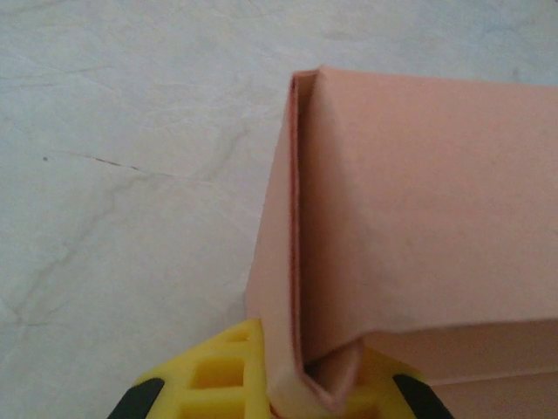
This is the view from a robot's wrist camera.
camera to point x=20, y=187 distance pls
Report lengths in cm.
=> Approx. 13 centimeters.
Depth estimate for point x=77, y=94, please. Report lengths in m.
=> Approx. 0.16 meters.
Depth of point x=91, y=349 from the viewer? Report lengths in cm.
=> Approx. 11 centimeters.
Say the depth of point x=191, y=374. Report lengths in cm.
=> Approx. 6 centimeters.
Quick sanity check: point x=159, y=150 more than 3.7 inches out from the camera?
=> Yes.
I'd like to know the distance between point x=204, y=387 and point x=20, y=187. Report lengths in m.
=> Approx. 0.11 meters.
